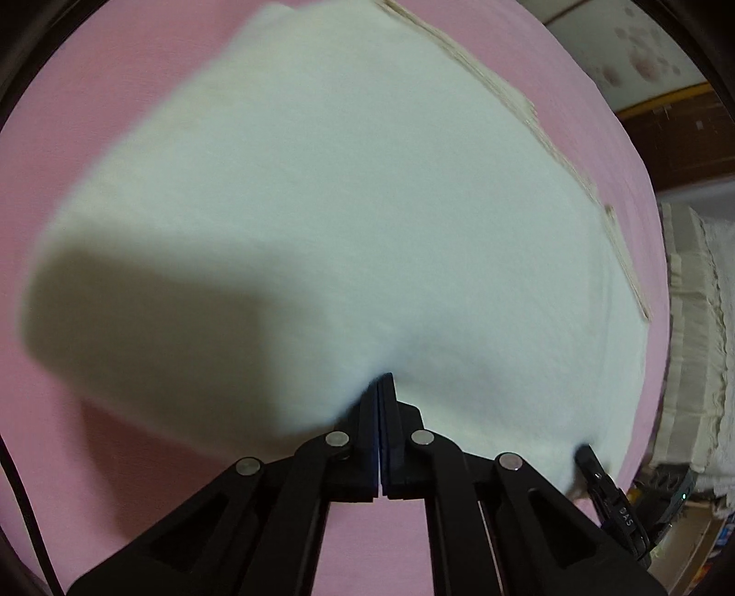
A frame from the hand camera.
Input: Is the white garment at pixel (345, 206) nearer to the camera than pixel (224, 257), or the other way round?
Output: pixel (224, 257)
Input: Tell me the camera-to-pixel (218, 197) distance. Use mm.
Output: 102 mm
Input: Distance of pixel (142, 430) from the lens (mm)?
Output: 82 mm
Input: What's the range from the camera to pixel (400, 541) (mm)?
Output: 122 mm
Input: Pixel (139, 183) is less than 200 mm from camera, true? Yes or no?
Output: yes
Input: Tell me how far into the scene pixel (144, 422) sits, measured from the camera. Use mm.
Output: 83 mm
